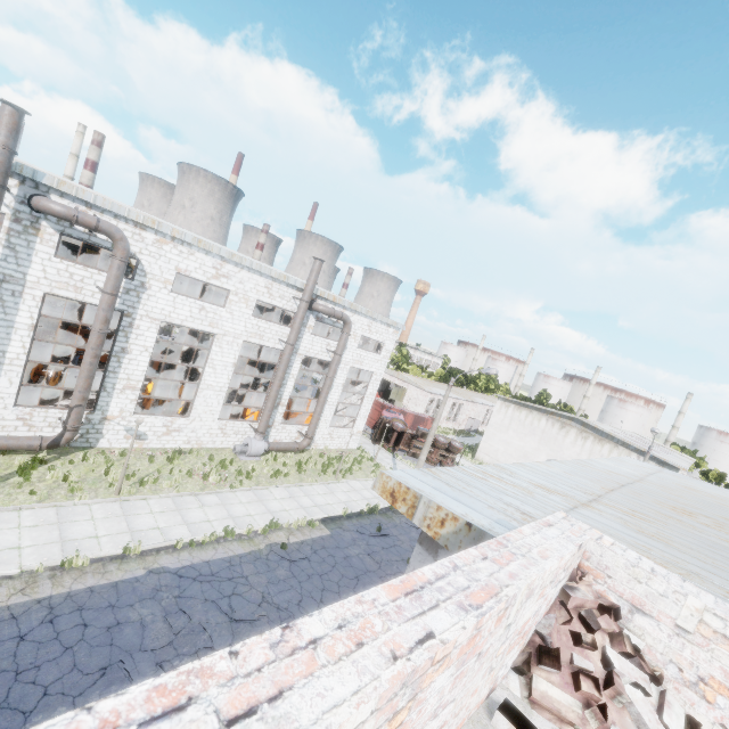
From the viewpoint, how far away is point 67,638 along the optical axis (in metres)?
9.29

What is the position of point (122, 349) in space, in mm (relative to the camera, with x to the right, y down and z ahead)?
(-11611, -738, 17484)

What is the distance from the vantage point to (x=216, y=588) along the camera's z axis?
12391mm

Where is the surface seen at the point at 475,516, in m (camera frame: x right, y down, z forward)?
(1.23, 1.69, 4.04)

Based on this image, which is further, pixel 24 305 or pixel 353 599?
pixel 24 305

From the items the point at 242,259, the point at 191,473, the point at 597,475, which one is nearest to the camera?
the point at 597,475

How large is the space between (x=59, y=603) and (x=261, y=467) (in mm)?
12173

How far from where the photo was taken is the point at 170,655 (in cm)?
976

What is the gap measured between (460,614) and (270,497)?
19462mm

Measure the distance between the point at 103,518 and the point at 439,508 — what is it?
1481 centimetres

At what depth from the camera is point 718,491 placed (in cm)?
1476

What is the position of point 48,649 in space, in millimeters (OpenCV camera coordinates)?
(-7717, 6966, 8898)

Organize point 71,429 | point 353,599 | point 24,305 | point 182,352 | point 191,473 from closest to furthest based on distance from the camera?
point 353,599, point 24,305, point 71,429, point 191,473, point 182,352

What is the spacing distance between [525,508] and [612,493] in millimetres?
4264

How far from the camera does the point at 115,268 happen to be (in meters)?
15.3

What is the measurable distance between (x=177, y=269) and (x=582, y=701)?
66.1ft

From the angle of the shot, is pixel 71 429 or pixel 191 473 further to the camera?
pixel 191 473

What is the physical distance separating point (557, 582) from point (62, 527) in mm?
16034

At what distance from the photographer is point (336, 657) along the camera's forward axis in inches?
41.9

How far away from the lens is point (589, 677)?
2205mm

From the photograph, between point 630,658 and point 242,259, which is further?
point 242,259

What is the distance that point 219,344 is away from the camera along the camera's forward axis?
67.5ft

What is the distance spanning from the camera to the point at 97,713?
75 cm
